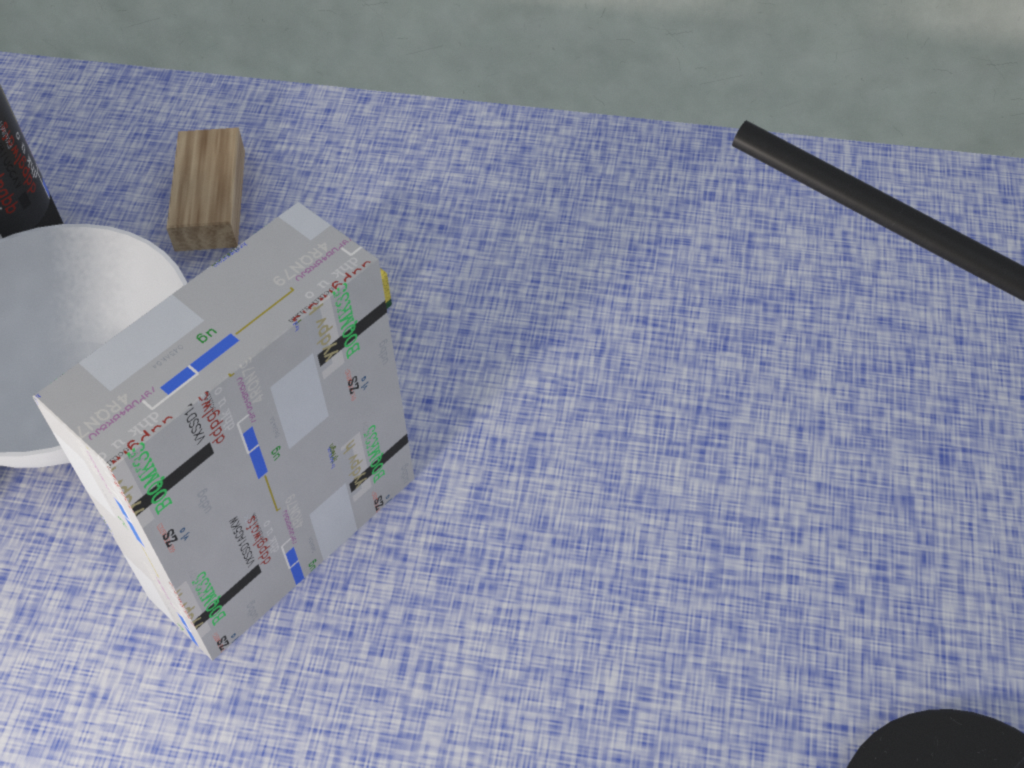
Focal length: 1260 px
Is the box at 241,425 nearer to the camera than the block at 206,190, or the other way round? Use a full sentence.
Looking at the block at 206,190 and the box at 241,425, the camera sits closer to the box.
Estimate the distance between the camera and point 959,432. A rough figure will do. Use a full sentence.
The image puts point 959,432 at a depth of 32 inches.
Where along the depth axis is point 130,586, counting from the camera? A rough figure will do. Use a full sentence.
In camera coordinates, point 130,586 has a depth of 30 inches.
